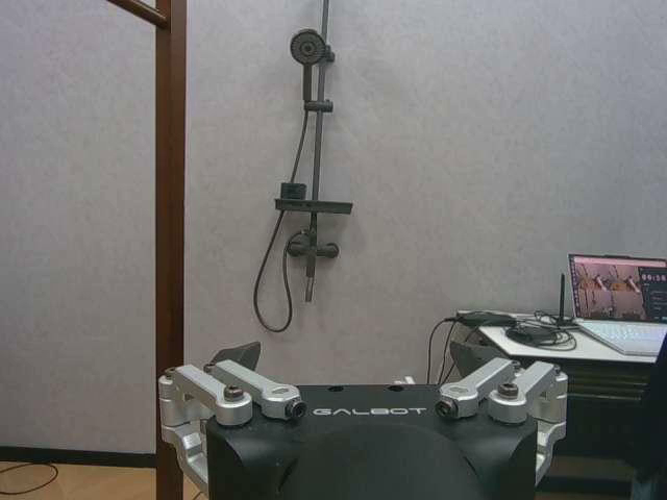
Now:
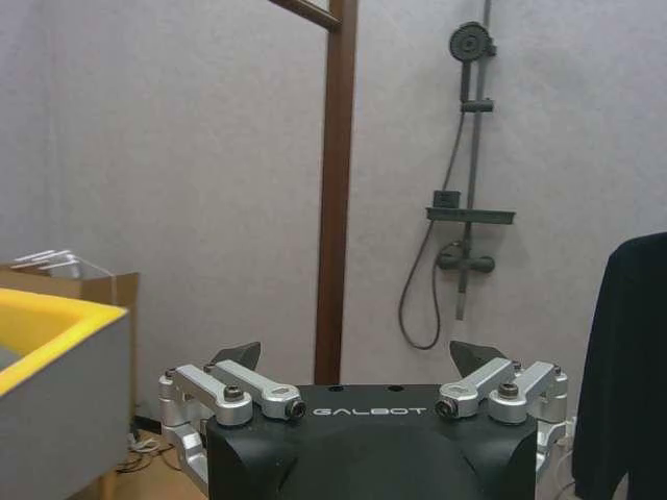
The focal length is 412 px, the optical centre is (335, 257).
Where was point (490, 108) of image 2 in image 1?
[330, 109]
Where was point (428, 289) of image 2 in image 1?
[281, 275]
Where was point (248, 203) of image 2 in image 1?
[89, 193]
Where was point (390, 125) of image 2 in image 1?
[239, 118]
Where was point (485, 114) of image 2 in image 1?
[325, 114]
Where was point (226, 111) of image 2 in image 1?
[57, 91]
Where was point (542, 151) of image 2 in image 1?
[374, 150]
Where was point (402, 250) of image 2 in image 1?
[255, 239]
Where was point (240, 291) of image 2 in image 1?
[83, 287]
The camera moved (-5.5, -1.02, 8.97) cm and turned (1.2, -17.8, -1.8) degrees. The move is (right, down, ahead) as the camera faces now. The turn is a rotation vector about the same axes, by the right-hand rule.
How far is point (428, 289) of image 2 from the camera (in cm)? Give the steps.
Match in image 1: (281, 275)
Lens distortion: small
Without the rotation = (281, 275) rotated by (-1.2, 17.8, 1.8) degrees = (409, 284)
Shift in x = 409 - 428 = -19 px
Pixels from centre = 409 - 335 = 74 px
Depth = (focal length * move right - pixels from centre * move ahead) / shift = (412 * (-5.5) - 74 * 8.97) / (-19) = (-2266 - 663.78) / (-19) = -2929.78 / (-19) = 154.2 cm
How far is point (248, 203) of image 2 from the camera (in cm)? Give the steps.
Match in image 1: (89, 193)
Lens distortion: small
Without the rotation = (89, 193) rotated by (-1.2, 17.8, 1.8) degrees = (242, 204)
Shift in x = 242 - 248 = -6 px, too small to triangulate
Depth by eye: about 173.0 cm
